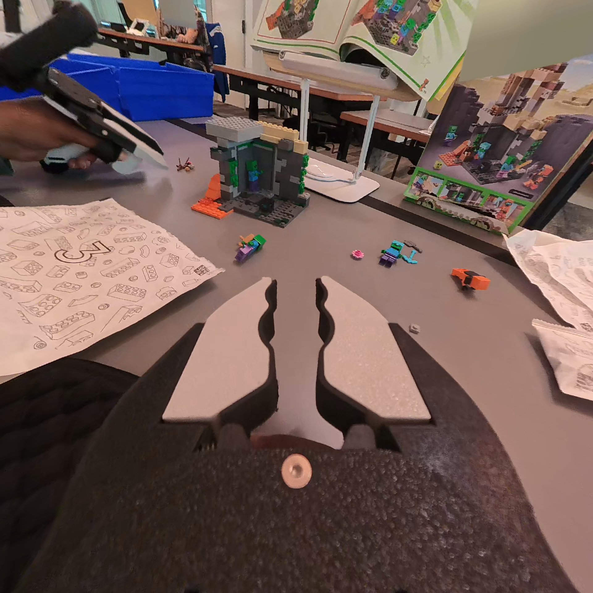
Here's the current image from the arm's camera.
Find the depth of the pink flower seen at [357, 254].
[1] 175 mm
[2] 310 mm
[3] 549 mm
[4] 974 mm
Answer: [2]
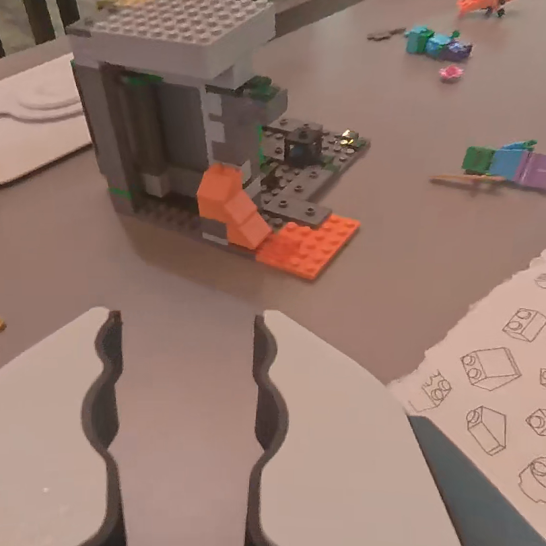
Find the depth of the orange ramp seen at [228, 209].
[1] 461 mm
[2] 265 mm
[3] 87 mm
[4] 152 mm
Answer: [2]
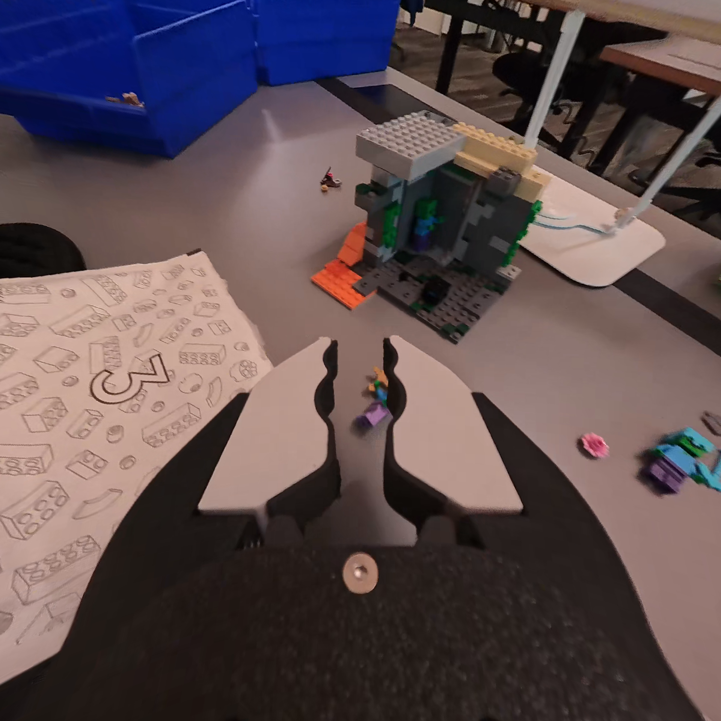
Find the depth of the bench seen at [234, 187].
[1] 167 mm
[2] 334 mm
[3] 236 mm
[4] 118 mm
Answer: [2]
